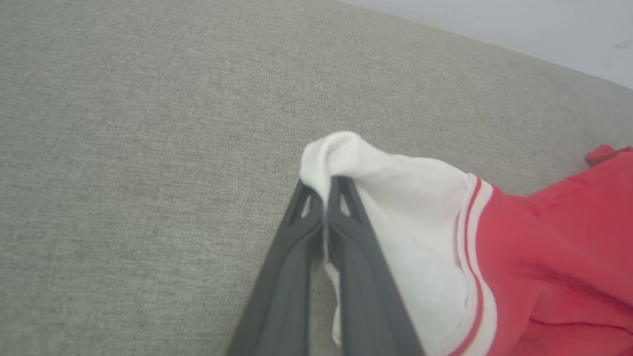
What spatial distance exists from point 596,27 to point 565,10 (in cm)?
9.2

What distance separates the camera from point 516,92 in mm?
348

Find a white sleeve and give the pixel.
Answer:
(405,215)

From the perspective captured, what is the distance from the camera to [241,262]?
0.173 m

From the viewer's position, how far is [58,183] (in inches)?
6.78

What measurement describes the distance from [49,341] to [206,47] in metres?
0.212

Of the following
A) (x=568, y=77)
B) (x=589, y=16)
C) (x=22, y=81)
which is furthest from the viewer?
(x=589, y=16)

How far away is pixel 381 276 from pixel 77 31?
28.9 cm

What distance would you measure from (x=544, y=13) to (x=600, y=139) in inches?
15.28

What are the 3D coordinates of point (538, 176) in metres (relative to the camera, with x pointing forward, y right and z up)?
(0.267, 0.190, 0.001)

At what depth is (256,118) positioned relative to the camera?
0.228 m

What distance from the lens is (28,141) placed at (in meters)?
0.181

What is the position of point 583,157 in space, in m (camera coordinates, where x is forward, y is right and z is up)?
(0.303, 0.265, 0.019)

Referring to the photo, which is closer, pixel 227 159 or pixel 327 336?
pixel 327 336

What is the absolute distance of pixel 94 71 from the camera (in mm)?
221

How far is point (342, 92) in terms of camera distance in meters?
0.268

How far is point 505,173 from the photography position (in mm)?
258

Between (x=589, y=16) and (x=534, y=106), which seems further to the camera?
(x=589, y=16)
